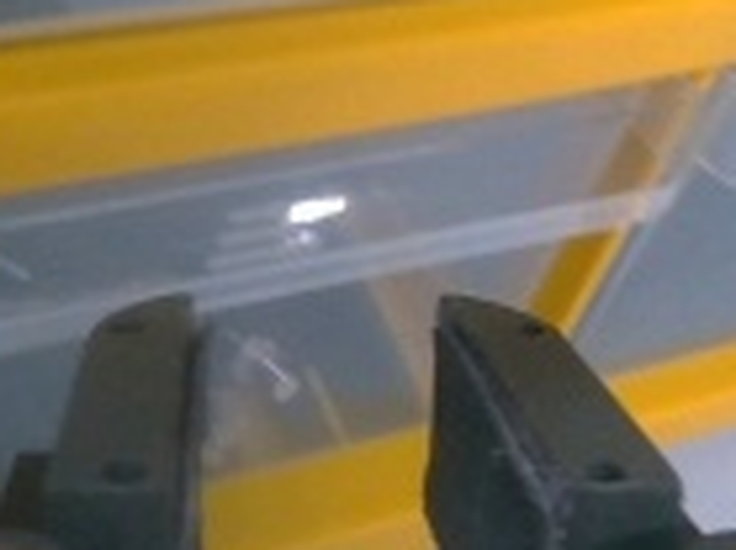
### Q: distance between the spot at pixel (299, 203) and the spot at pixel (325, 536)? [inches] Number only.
3.0

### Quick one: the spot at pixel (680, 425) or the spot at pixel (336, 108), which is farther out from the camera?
spot at pixel (680, 425)

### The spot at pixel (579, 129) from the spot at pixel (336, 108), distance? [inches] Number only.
1.3

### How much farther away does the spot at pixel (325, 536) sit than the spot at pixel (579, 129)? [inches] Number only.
1.8

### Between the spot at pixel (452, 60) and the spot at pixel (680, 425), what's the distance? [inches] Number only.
4.8

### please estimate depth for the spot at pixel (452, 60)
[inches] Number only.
4.7

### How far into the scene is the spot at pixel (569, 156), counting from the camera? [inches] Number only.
5.4

